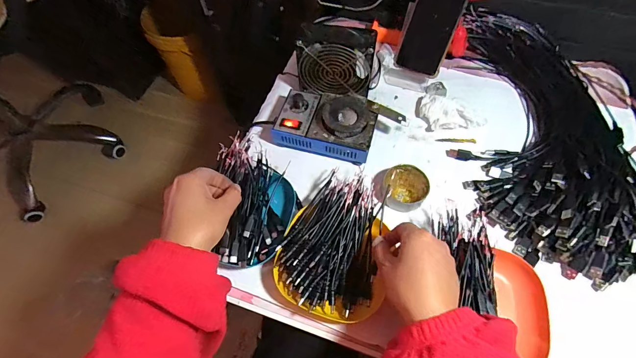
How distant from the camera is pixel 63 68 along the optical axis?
1.196 m

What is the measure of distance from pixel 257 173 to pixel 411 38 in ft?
1.519

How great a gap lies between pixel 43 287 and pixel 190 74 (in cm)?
96.0

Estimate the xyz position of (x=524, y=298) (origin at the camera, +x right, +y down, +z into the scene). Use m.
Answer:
(0.241, 0.140, 0.387)

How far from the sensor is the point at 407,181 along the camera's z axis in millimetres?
484

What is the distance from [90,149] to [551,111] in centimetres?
144.1

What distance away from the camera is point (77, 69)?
1224 mm

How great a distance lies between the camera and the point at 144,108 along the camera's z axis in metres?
1.402

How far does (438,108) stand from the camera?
54.3 cm

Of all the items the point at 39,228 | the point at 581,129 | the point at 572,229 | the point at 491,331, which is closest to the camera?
the point at 491,331

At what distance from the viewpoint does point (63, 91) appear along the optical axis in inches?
48.57

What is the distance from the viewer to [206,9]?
81.0 centimetres

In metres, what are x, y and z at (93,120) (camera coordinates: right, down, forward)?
(-0.908, -0.237, 1.334)

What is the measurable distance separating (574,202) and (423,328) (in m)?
0.284

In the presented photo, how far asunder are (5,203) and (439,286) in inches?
54.43

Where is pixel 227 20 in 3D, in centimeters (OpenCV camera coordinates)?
(-23.6, -41.0, 85.6)

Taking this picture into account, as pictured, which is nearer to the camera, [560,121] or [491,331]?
[491,331]

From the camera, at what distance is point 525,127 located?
53.1 cm

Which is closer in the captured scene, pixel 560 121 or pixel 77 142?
pixel 560 121

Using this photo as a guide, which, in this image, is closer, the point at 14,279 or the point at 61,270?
the point at 14,279

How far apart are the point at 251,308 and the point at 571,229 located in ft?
1.336

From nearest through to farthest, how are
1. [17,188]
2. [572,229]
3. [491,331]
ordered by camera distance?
1. [491,331]
2. [572,229]
3. [17,188]

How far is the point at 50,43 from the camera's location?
1.125m
